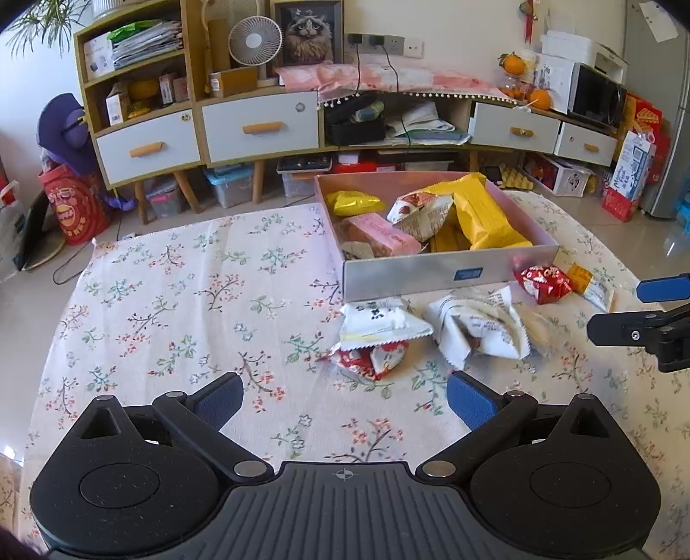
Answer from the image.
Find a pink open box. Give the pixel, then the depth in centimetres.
x=431, y=273, 29.3 centimeters
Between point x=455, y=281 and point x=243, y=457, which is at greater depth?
point x=455, y=281
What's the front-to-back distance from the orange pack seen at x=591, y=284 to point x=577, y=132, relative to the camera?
72.5 centimeters
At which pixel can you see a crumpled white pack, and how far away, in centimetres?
x=479, y=327, 22.0 centimeters
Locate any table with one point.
x=172, y=301
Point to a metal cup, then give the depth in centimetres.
I can't tell, because I don't see any metal cup.
